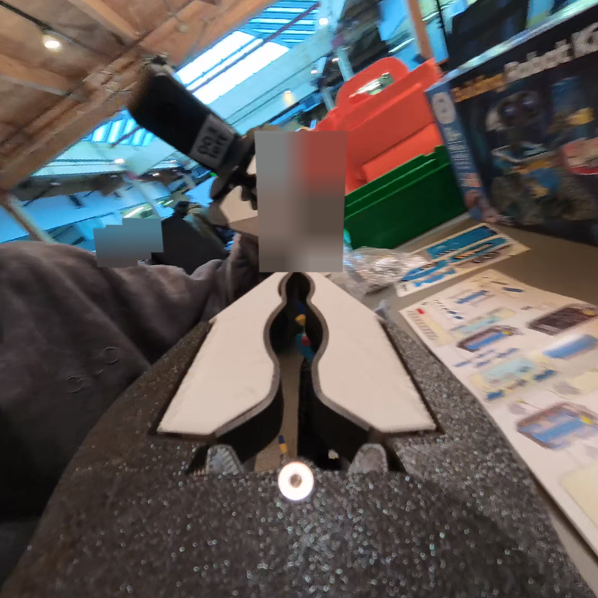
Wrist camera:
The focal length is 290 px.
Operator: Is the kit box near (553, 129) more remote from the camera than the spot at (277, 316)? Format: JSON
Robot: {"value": true}
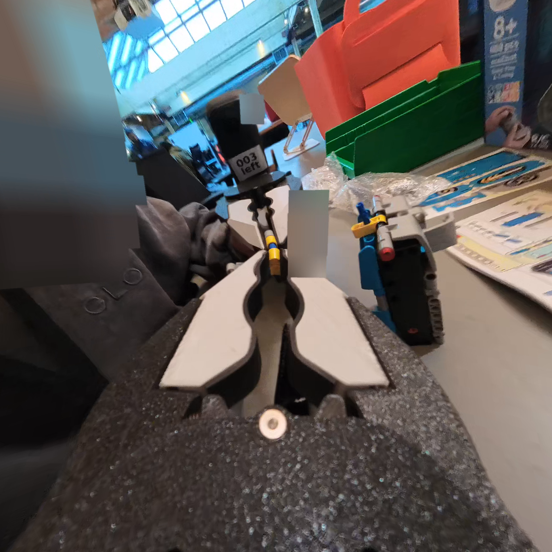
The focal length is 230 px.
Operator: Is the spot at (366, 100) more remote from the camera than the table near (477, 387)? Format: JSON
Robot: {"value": true}
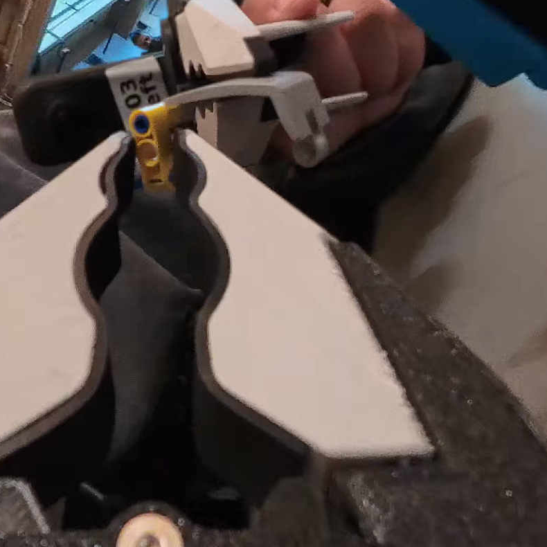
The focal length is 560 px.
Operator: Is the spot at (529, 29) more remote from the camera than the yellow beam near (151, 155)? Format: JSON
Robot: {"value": false}
